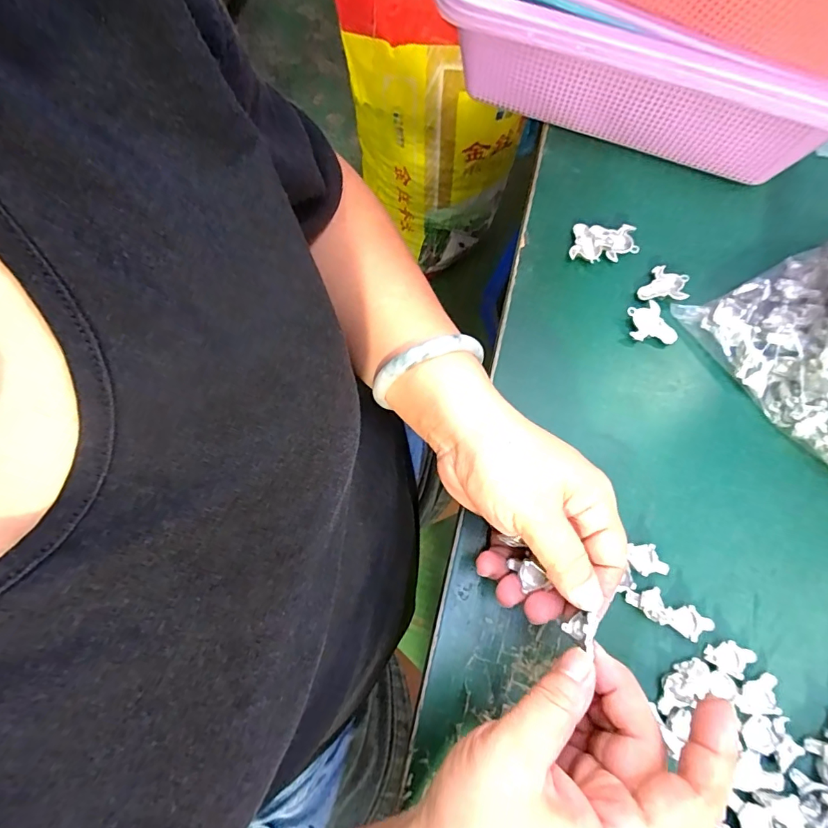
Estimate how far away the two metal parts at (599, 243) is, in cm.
33.2
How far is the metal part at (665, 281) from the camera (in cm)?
32.3
